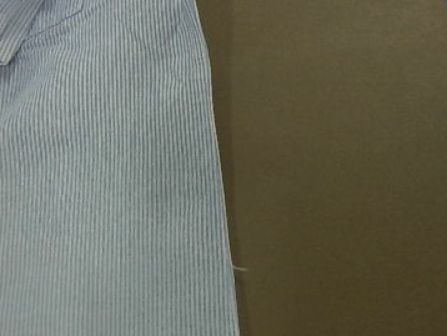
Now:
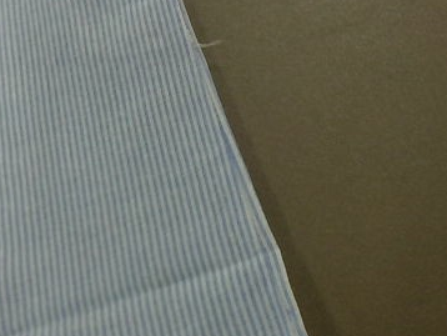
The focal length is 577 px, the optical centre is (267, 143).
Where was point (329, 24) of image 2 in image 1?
[327, 271]
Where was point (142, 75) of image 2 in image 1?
[188, 276]
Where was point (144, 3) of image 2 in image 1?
[199, 212]
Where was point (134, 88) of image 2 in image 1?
[180, 284]
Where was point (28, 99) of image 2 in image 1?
[105, 271]
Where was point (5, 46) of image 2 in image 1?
[95, 220]
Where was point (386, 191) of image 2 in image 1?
out of view
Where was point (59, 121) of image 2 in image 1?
[124, 296]
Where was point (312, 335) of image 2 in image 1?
out of view
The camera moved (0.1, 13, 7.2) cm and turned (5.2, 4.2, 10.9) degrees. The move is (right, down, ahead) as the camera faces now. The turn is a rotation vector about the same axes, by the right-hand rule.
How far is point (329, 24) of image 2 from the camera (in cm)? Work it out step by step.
Same point in image 1: (327, 271)
Lens distortion: small
Without the rotation = (327, 271) rotated by (-5.2, -4.2, -10.9) degrees = (314, 316)
Shift in y = 316 - 24 = 292 px
Pixels from centre = 316 - 143 = 173 px
Depth = (focal length · move down - pixels from centre · move ahead) / shift = (577 · 13 - 173 · 7.2) / 292 = (7501 - 1245.6) / 292 = 6255.4 / 292 = 21.4 cm
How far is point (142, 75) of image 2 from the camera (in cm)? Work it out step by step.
Same point in image 1: (188, 276)
Lens distortion: small
Without the rotation = (188, 276) rotated by (-5.2, -4.2, -10.9) degrees = (175, 351)
Shift in y = 351 - 75 = 276 px
Pixels from centre = 351 - 143 = 208 px
Depth = (focal length · move down - pixels from centre · move ahead) / shift = (577 · 13 - 208 · 7.2) / 276 = (7501 - 1497.6) / 276 = 6003.4 / 276 = 21.8 cm
